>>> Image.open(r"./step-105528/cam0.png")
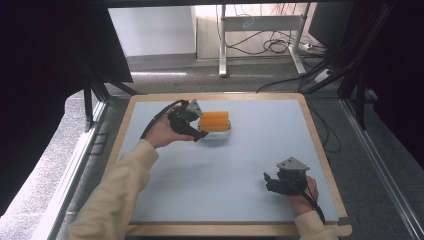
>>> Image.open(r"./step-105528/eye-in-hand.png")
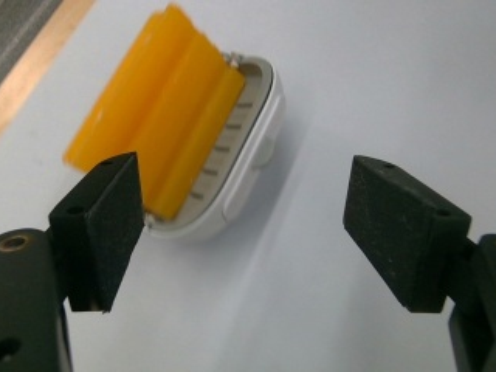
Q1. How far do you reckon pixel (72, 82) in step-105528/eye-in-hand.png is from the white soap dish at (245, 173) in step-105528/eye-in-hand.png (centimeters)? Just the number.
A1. 19.9

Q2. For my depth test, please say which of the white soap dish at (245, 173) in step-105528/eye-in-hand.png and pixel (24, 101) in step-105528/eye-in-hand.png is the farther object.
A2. pixel (24, 101) in step-105528/eye-in-hand.png

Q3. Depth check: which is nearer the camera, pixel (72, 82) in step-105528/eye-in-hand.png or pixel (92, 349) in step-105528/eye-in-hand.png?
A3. pixel (92, 349) in step-105528/eye-in-hand.png

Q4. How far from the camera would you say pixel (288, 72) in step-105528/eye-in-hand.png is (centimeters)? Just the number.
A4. 27.3

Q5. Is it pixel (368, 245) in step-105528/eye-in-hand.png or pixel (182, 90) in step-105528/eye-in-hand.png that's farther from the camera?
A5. pixel (182, 90) in step-105528/eye-in-hand.png

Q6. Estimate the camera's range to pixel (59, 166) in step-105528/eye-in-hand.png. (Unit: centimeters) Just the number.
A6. 26.8

